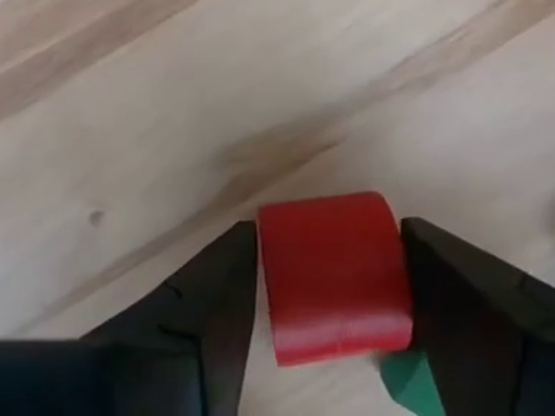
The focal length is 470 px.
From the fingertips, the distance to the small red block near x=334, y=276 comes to 19 millimetres.
